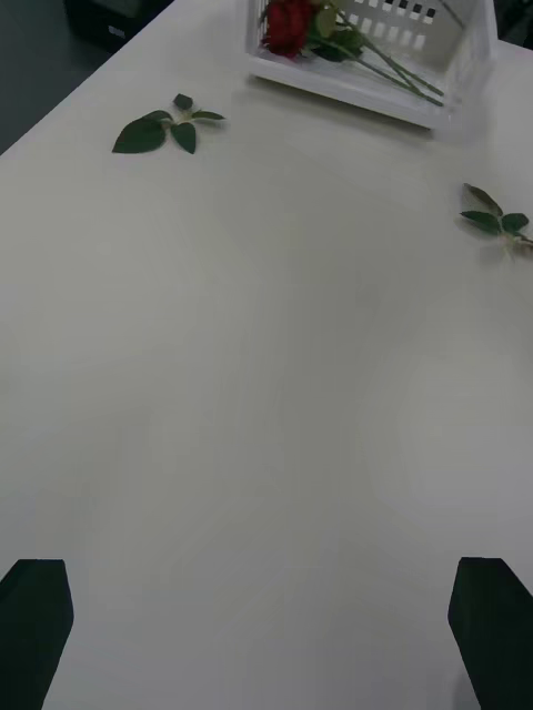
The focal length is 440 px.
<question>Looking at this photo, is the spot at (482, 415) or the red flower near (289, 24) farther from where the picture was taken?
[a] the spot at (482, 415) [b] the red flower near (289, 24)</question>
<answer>[b]</answer>
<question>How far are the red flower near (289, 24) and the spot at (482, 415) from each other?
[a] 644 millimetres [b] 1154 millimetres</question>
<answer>[a]</answer>
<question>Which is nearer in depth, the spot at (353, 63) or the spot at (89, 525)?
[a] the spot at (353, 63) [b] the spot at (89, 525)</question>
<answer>[b]</answer>
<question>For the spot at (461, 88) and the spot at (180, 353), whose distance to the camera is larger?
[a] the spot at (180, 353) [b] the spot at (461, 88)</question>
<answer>[b]</answer>
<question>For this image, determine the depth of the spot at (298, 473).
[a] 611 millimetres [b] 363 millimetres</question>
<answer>[b]</answer>
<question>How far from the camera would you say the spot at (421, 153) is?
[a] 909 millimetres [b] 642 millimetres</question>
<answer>[b]</answer>
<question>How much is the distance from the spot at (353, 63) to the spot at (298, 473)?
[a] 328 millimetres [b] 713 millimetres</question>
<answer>[b]</answer>
